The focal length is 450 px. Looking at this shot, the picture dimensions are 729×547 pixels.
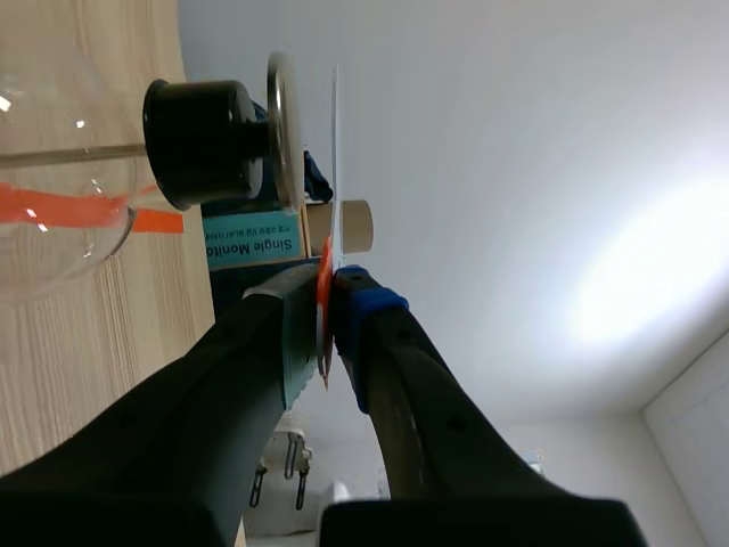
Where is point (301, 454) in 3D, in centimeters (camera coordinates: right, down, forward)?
(-32.2, 84.1, 203.7)

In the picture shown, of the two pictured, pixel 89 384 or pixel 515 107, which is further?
pixel 515 107

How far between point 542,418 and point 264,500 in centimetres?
146.7

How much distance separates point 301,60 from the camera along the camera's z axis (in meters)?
0.886

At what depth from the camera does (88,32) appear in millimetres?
322

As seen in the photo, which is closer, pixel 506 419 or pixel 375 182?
pixel 375 182

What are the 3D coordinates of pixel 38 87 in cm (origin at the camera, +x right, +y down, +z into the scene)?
(-20.0, -11.0, 26.3)

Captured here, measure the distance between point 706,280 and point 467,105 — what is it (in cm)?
113.8

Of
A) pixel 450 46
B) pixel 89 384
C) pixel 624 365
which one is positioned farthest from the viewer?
pixel 624 365

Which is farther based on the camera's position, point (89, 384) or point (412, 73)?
point (412, 73)

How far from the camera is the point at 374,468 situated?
7.517 ft

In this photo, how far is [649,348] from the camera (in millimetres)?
1813

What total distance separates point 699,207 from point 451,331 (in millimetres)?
840

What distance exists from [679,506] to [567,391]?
0.749 m

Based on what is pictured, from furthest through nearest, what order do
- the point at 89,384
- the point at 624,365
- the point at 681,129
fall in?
the point at 624,365
the point at 681,129
the point at 89,384

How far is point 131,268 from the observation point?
0.353 m

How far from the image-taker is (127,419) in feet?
0.207

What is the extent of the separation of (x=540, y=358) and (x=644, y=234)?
69.2cm

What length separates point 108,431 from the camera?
6.1 cm

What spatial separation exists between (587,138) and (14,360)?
45.23 inches

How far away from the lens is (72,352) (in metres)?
0.270

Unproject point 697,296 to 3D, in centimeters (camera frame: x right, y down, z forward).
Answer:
(115.9, 9.3, 156.4)

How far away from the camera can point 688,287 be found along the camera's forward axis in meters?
1.520
